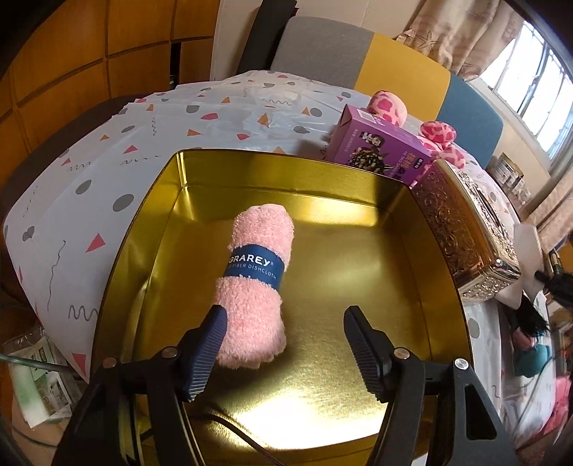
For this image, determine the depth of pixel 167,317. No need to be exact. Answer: 15 cm.
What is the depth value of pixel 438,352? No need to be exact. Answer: 16 cm.
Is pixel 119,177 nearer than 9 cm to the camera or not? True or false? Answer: False.
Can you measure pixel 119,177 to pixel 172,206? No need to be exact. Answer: 12 cm.
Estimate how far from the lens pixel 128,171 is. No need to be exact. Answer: 24 cm.
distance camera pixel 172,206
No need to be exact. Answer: 21 cm.
